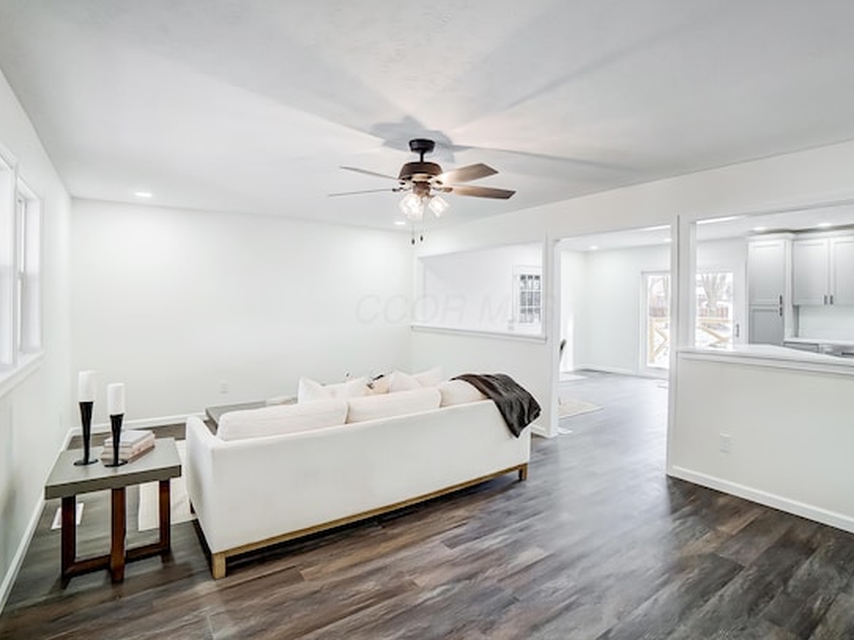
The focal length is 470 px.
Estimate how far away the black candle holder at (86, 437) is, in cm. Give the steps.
Opposite edges: (90, 400), (84, 465)
Physical size ≈ 35.6 cm
Size in the image = √((90 − 84)² + (465 − 400)²) = 65 px
Depth = focal length × physical size / size in the image = 470 × 35.6 / 65 = 257.4 cm
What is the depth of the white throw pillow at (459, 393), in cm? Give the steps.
Opposite edges: (440, 404), (486, 398)
Physical size ≈ 36.3 cm
Size in the image = √((486 − 440)² + (404 − 398)²) = 46 px
Depth = focal length × physical size / size in the image = 470 × 36.3 / 46 = 370.9 cm
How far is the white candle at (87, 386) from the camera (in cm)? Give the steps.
Opposite edges: (87, 370), (87, 402)
Physical size ≈ 17.5 cm
Size in the image = 402 − 370 = 32 px
Depth = focal length × physical size / size in the image = 470 × 17.5 / 32 = 257.0 cm
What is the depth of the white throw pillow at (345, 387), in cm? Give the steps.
Opposite edges: (326, 387), (369, 381)
Physical size ≈ 31.2 cm
Size in the image = √((369 − 326)² + (387 − 381)²) = 43 px
Depth = focal length × physical size / size in the image = 470 × 31.2 / 43 = 341.0 cm
